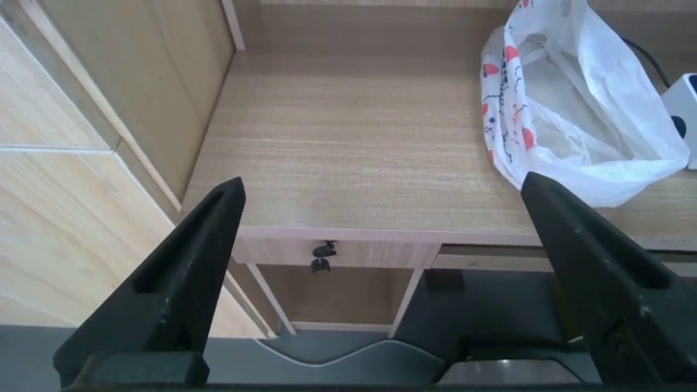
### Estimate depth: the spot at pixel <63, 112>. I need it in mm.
around 272 mm

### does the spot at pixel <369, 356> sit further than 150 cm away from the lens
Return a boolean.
false

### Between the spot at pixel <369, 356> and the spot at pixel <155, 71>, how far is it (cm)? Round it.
around 88 cm

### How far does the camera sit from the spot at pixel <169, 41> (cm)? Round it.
around 38 cm

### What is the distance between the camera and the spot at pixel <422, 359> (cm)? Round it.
around 98 cm

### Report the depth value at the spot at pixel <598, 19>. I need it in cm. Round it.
around 47 cm

